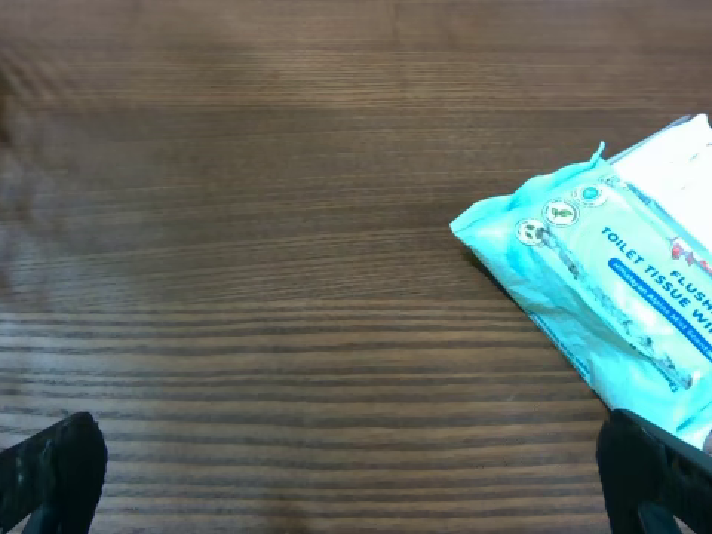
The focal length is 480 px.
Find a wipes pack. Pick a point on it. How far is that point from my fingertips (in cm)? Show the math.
Where the fingertips would meet: at (349, 438), depth: about 9.5 cm
Wipes pack: at (671, 341), depth: about 17.5 cm
Forward = object depth - fingertip depth = 17.5 - 9.5 = 8.0 cm
Right of the fingertips: about 11.7 cm
Down from the fingertips: about -0.7 cm
Total distance = sqrt(forward^2 + right^2 + down^2) = sqrt(8.0^2 + 11.7^2 + (-0.7)^2) = 14.2 cm
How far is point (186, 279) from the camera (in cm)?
21.5
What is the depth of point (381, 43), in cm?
30.5
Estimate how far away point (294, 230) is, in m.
0.232
